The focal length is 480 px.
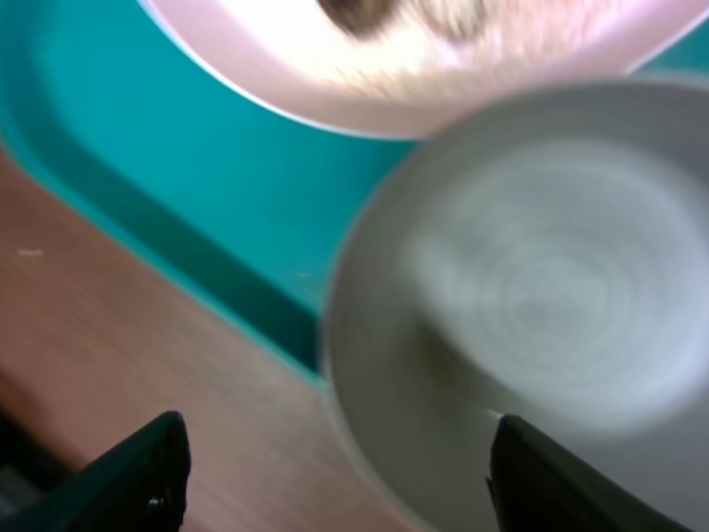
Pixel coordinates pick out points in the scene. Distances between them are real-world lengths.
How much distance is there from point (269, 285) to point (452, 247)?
0.066 meters

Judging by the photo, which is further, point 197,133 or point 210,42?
point 197,133

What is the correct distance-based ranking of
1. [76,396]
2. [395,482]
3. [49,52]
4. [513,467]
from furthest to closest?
[76,396] → [49,52] → [395,482] → [513,467]

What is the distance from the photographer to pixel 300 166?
0.161 metres

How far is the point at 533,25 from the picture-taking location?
127 millimetres

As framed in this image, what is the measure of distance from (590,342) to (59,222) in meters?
0.202

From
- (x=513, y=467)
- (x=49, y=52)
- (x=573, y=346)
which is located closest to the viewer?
(x=513, y=467)

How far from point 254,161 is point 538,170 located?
9.1 centimetres

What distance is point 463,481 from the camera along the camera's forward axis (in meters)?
0.137

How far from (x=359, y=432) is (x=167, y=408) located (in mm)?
111

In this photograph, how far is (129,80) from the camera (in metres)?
0.168

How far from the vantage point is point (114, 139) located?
6.90 inches

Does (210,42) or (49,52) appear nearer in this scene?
(210,42)

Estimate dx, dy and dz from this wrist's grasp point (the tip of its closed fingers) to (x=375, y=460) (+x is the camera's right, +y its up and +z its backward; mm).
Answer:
(9, -17, -31)

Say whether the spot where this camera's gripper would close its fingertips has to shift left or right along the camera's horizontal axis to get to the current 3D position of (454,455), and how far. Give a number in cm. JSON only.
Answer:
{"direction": "right", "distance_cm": 3.3}

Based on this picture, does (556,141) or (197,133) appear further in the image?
(197,133)

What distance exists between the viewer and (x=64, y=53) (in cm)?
17.2

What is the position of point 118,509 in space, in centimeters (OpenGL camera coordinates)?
(-3.3, -3.4, -6.6)

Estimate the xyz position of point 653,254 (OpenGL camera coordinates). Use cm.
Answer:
(8.4, 0.3, -13.7)

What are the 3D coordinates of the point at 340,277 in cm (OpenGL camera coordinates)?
(-0.4, -0.3, -12.4)

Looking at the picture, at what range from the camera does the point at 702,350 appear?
13.9cm

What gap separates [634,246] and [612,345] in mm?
31

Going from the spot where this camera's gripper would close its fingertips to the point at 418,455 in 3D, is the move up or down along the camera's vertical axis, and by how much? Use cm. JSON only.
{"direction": "down", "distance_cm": 1.9}

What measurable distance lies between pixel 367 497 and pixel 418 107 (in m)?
0.146

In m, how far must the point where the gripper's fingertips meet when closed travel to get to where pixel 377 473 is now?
0.037

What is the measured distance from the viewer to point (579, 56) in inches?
4.96

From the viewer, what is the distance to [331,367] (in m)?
0.125
